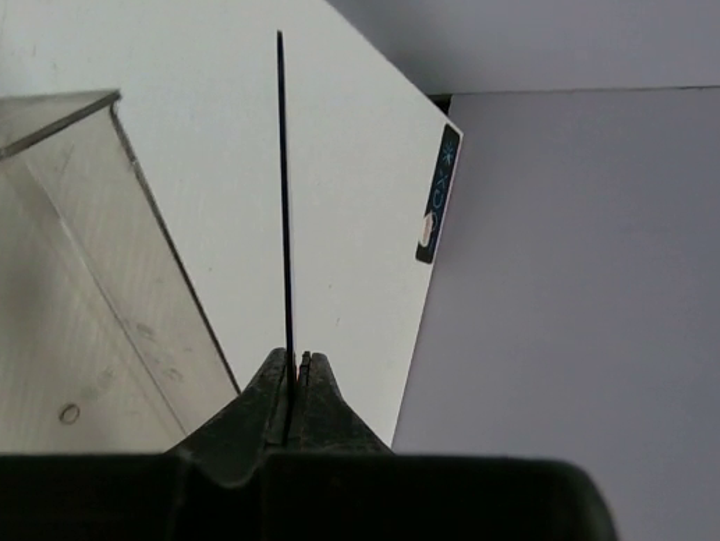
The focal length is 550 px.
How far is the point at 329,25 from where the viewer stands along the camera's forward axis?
0.303 m

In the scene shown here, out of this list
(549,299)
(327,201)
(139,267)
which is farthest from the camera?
(549,299)

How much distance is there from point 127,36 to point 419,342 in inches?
13.27

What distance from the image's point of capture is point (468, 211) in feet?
1.526

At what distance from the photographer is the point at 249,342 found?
0.947 ft

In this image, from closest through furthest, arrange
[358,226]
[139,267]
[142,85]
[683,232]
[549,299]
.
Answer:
[139,267] → [142,85] → [358,226] → [683,232] → [549,299]

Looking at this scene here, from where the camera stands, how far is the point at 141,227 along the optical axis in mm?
164

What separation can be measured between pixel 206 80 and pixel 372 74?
136 mm

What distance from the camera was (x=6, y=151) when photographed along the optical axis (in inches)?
4.48

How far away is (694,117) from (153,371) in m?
0.389

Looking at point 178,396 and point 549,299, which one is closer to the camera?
point 178,396

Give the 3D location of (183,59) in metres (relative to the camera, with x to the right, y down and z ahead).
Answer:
(-0.073, -0.087, 0.225)

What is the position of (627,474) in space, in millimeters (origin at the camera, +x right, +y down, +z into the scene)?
(187, 143, 387)

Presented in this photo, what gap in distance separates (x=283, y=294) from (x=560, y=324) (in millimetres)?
226

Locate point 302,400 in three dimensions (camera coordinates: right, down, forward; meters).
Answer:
(-0.011, 0.025, 0.102)

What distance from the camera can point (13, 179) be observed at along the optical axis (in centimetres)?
17.1

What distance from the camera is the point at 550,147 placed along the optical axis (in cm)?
44.0

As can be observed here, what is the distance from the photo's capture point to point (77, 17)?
18.5 cm

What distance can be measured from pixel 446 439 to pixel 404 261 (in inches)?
6.03

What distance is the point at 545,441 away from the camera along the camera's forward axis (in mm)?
415

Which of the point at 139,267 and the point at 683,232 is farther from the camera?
the point at 683,232

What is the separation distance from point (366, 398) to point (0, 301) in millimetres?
283

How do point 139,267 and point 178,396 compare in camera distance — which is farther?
point 178,396
